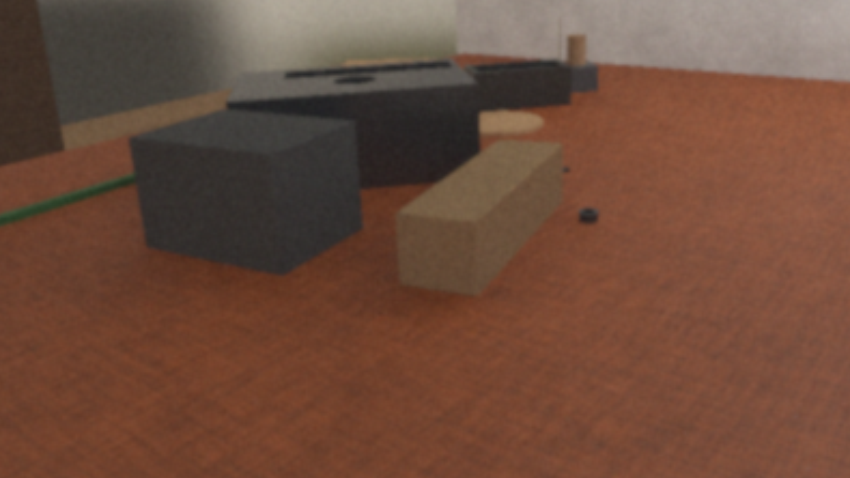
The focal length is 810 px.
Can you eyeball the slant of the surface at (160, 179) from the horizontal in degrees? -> 90°
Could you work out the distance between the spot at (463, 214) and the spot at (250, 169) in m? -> 0.128m
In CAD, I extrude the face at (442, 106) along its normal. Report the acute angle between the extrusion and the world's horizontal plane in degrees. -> 0°
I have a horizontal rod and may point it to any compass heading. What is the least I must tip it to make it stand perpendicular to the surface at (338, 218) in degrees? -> 0°
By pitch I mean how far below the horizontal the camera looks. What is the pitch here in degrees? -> 22°
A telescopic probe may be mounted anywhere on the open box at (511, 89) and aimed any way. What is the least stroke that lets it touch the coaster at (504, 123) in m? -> 0.017m
